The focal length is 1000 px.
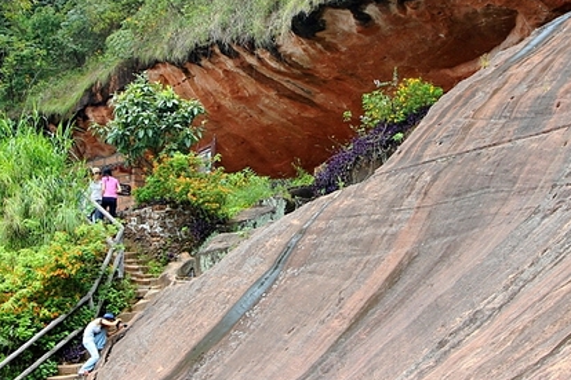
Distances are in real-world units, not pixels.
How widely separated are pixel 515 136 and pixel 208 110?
11668 millimetres

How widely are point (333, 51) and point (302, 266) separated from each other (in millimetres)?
7491

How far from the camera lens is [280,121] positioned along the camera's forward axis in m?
19.3

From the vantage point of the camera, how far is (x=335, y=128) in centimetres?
1893

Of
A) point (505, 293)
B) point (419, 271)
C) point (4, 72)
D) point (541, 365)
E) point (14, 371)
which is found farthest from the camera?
point (4, 72)

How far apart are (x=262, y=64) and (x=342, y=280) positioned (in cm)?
935

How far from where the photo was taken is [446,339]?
23.1 ft

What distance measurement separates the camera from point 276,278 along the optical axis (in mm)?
10231

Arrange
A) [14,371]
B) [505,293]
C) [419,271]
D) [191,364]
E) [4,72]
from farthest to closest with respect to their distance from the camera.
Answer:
[4,72] → [14,371] → [191,364] → [419,271] → [505,293]

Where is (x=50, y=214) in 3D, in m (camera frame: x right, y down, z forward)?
(-4.01, 0.41, 17.23)

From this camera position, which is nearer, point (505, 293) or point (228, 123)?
point (505, 293)

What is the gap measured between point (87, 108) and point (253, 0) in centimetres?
628

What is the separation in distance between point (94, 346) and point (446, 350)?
7.30 metres

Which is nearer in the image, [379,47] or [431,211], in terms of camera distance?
[431,211]

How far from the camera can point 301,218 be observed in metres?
10.8

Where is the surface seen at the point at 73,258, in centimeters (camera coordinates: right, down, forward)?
(-314, 101, 1503)

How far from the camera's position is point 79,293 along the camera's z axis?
49.4ft

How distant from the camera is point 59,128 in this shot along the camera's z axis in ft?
67.3

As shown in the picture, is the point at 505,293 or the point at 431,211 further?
the point at 431,211

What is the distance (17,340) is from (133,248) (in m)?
2.82

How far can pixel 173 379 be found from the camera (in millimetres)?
10366

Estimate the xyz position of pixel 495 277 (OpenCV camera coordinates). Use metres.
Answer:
(1.57, 0.65, 7.48)

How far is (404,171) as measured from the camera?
9783 millimetres
